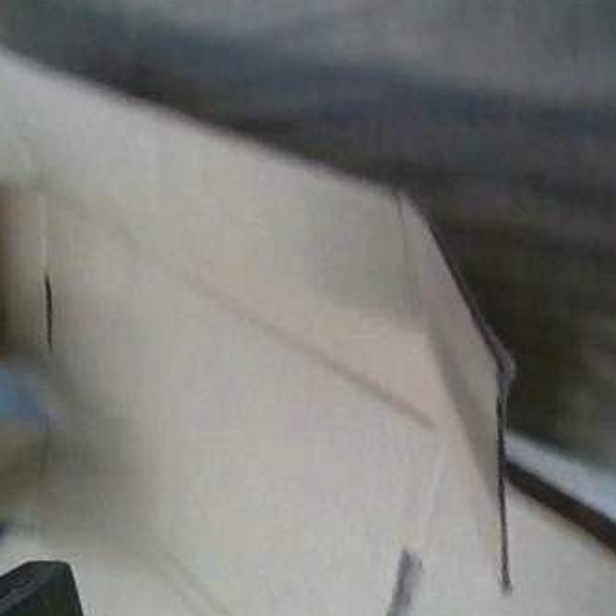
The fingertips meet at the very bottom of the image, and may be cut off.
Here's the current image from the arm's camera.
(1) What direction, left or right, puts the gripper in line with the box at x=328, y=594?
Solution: left
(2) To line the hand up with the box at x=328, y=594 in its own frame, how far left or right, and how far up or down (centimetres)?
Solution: 1.7cm left, then 5.5cm down
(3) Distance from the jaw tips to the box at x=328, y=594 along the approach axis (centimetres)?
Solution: around 5.8cm
